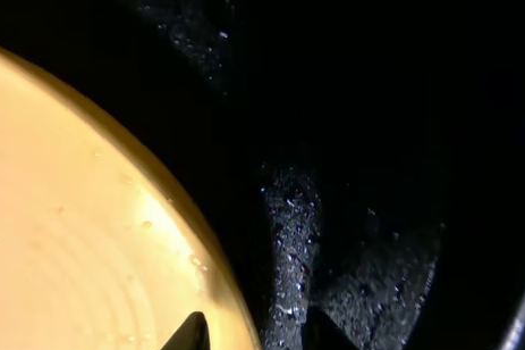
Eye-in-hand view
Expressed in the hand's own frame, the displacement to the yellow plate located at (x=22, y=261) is 6.5 cm to the left, 1.2 cm up and 1.7 cm forward.
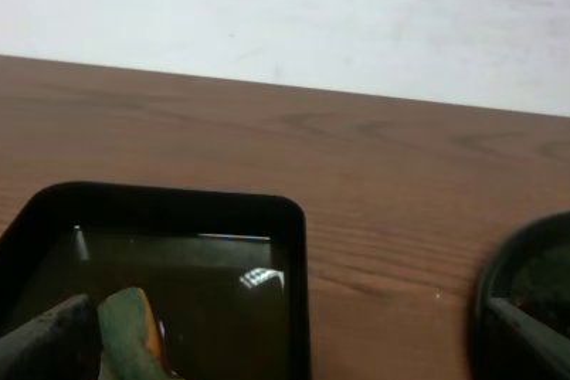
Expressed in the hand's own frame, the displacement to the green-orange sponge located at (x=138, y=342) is 7.7 cm to the left, 11.7 cm down and 10.0 cm forward.
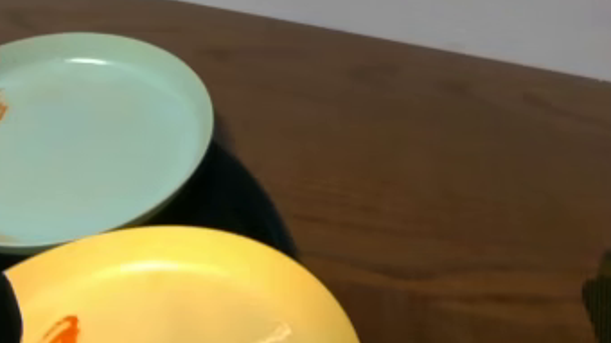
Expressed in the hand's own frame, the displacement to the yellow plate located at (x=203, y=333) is 3.8 cm to the left, 13.4 cm down and 12.1 cm forward.
